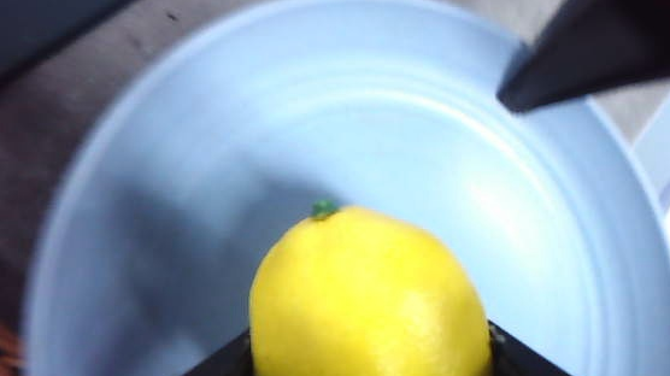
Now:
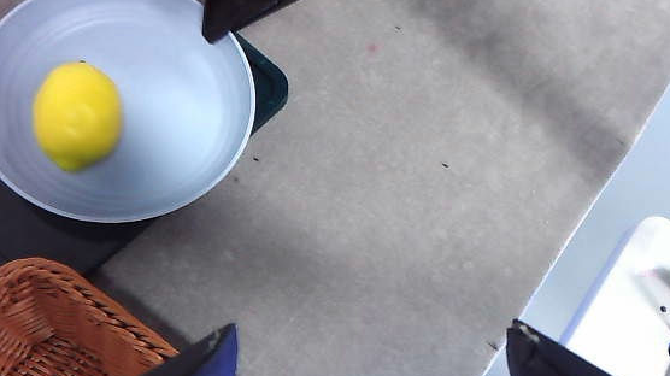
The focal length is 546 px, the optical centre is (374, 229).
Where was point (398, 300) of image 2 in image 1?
hidden
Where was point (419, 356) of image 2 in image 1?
hidden
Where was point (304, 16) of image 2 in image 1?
out of view
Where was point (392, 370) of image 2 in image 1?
hidden
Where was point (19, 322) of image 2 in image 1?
out of view
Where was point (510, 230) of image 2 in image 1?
hidden
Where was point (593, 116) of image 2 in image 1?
hidden
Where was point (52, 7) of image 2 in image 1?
out of view
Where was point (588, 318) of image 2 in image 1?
hidden
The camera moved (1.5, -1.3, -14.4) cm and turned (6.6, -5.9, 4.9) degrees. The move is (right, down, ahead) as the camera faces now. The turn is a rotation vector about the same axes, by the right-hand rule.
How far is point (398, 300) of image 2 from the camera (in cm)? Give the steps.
Match in image 1: hidden, so can't triangulate
Depth by eye: about 44.3 cm
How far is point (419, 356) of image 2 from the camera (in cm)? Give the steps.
Match in image 1: hidden, so can't triangulate
Depth by eye: about 43.1 cm
